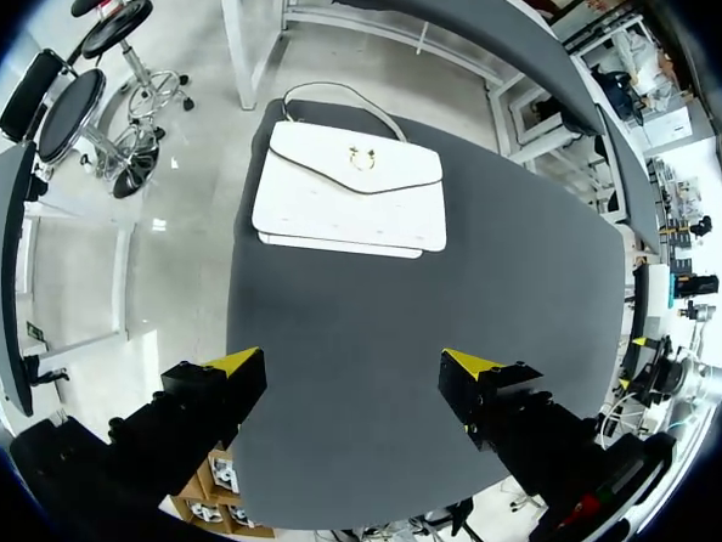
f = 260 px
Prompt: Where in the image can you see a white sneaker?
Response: I'd need a view that shows the white sneaker, and this one doesn't.

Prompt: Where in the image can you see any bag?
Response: (348, 202)

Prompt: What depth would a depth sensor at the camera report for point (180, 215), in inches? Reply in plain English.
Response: Point (180, 215) sits about 36.4 inches away.

